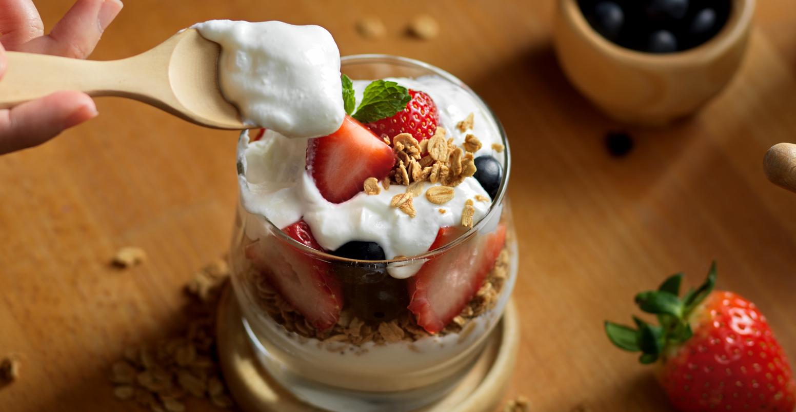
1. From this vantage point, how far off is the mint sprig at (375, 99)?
Roughly 376 millimetres
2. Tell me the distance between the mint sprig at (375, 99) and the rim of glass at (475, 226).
Roughly 52 millimetres
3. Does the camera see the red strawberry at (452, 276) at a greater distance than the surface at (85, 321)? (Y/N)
N
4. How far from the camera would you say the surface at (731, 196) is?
Roughly 482 millimetres
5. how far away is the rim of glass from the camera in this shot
Roughly 362 millimetres
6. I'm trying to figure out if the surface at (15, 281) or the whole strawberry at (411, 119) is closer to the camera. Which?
The whole strawberry at (411, 119)
